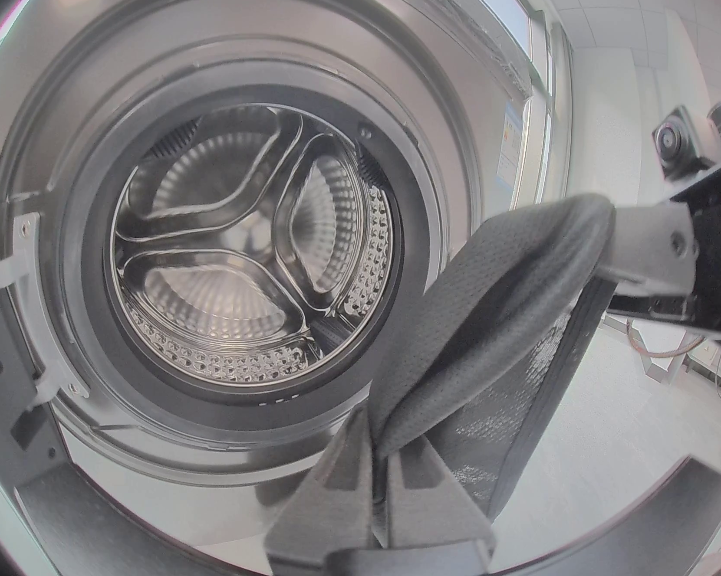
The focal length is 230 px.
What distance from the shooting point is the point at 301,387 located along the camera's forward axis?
0.27 m

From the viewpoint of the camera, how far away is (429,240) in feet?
0.71

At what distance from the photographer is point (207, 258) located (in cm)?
36.9

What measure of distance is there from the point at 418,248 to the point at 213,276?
0.37m

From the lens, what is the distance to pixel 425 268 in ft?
0.78

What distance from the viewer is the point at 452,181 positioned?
208 millimetres

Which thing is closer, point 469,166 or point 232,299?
point 469,166

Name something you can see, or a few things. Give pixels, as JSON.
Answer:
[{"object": "cloth", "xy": [496, 300]}]

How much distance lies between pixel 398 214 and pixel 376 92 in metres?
0.13

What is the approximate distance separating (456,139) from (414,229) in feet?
0.34

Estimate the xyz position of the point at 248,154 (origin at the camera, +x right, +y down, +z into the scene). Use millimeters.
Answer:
(-201, -236, 344)

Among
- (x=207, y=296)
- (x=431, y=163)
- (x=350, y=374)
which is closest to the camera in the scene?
(x=431, y=163)

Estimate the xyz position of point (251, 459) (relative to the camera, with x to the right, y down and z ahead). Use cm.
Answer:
(-11.9, 18.3, 19.4)

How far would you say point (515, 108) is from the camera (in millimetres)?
210

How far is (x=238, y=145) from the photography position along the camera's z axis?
331 millimetres

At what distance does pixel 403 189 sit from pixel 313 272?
0.34m

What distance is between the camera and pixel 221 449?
17.2 centimetres

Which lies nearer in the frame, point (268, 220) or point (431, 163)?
point (431, 163)
